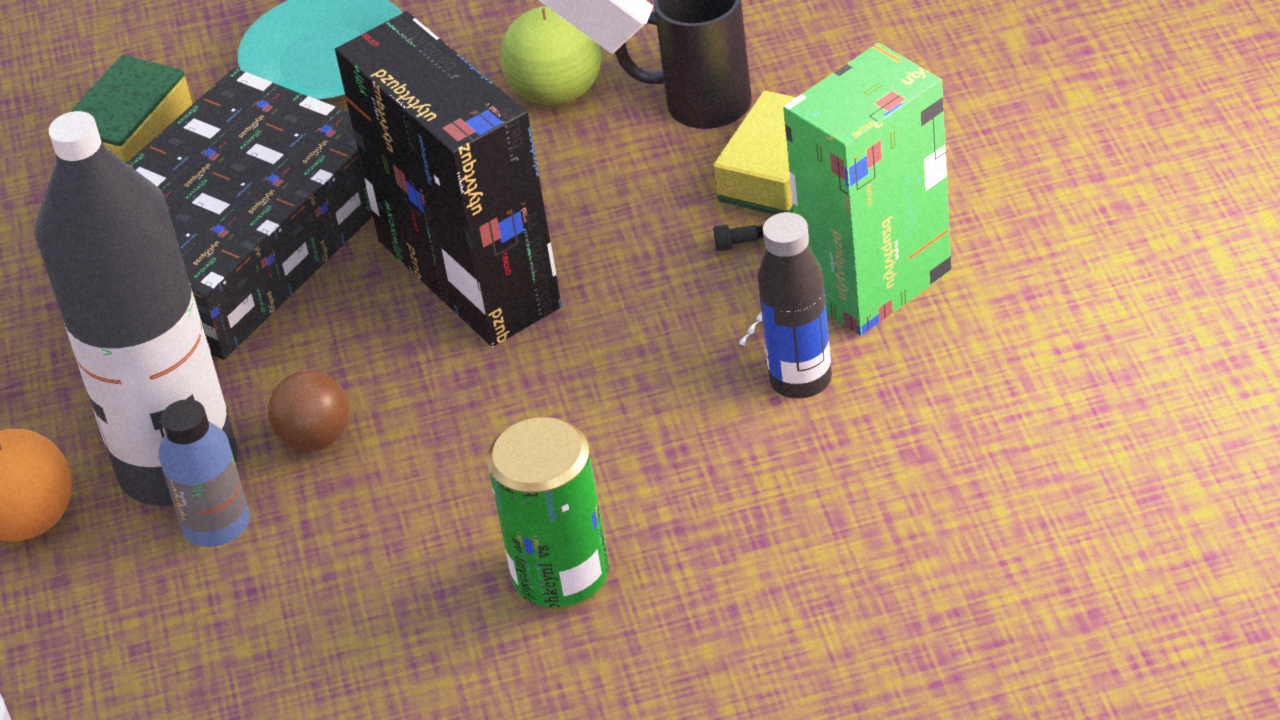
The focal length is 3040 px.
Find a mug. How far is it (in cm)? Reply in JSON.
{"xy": [699, 61], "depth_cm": 230.7}
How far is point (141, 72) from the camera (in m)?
2.423
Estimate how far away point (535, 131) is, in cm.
237.4
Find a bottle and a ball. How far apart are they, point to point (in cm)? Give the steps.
Bottle: at (124, 303), depth ≈ 199.3 cm
Ball: at (308, 411), depth ≈ 211.1 cm
Offset in the image plane ≈ 13.0 cm
Depth offset = 211.1 − 199.3 = 11.8 cm
Straight-line distance = √(offset in the image plane² + depth offset²) = √(13.0² + 11.8²) = 17.6 cm
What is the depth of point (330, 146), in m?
2.283
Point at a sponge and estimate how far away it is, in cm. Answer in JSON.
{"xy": [135, 103], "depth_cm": 239.5}
